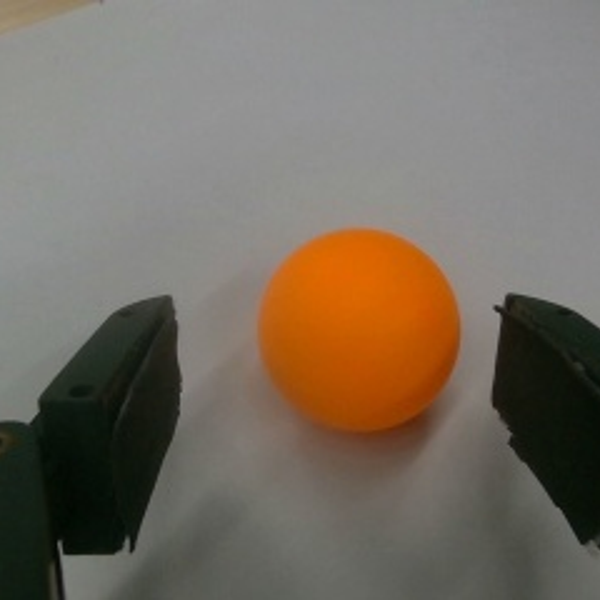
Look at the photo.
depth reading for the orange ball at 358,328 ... 4 inches.
